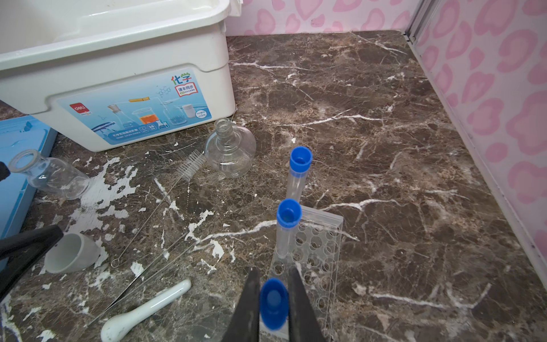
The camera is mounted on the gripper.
What's the camera's distance to the spot at [409, 147]?
1: 7.2 inches 2: 2.2 inches 3: 13.0 inches 4: 4.0 inches
-> 3
i need the depth for the spot at [212, 263]
1: 10.1 inches 2: 21.2 inches
-> 1
Can you tell how far the spot at [473, 230] is from the camera?
1: 10.3 inches 2: 18.1 inches 3: 5.9 inches 4: 31.8 inches
-> 1
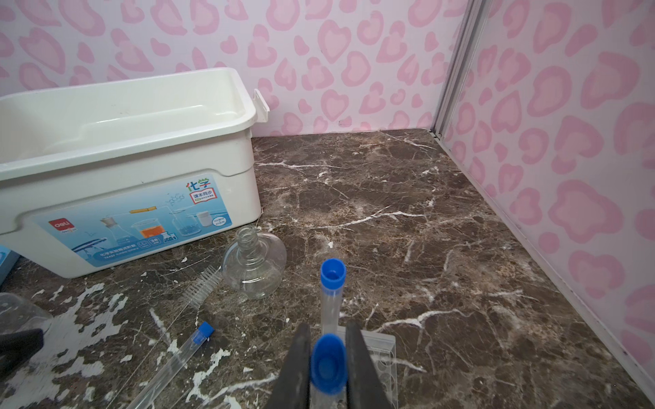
What's the camera's distance to the spot at [133, 253]?
1: 4.1 inches 2: 12.6 inches 3: 7.2 inches
-> 2
i need the depth for the blue-capped held tube located at [328, 367]
1: 9.3 inches 2: 3.1 inches 3: 5.3 inches
-> 2
Can you tell how far the spot at [460, 315] is from the camera?
1: 32.7 inches 2: 6.4 inches 3: 19.0 inches 4: 11.0 inches
-> 4
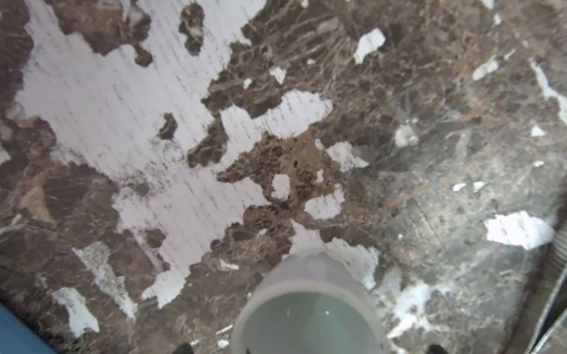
What's the camera's distance to the spot at [226, 232]?
1: 4.9 inches 2: 2.7 inches 3: 8.8 inches
-> 1
i need the depth for the spot at [76, 214]
1: 8.1 inches 2: 5.3 inches
-> 2
Can you tell how far the spot at [80, 32] is from the camera?
1: 45.4 inches 2: 4.6 inches 3: 21.1 inches 4: 9.8 inches
-> 2
